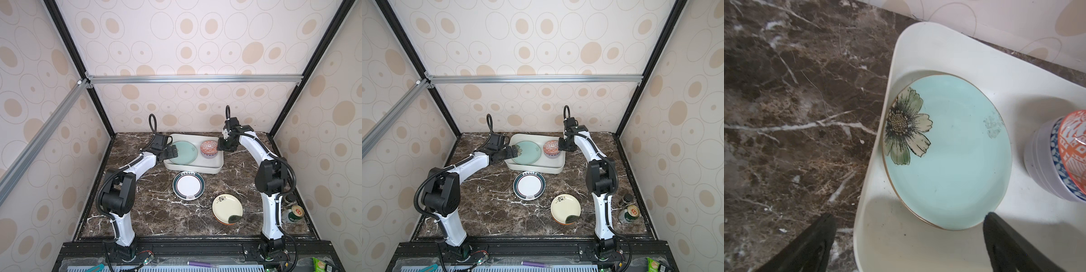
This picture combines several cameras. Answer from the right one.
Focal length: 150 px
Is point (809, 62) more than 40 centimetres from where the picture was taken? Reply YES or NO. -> NO.
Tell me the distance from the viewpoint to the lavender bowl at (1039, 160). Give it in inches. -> 8.2
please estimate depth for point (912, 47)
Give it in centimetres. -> 19.4
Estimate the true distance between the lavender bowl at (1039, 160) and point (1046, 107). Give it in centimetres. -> 12.5
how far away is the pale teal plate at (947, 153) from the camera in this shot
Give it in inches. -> 8.6
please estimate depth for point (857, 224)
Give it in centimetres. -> 11.7
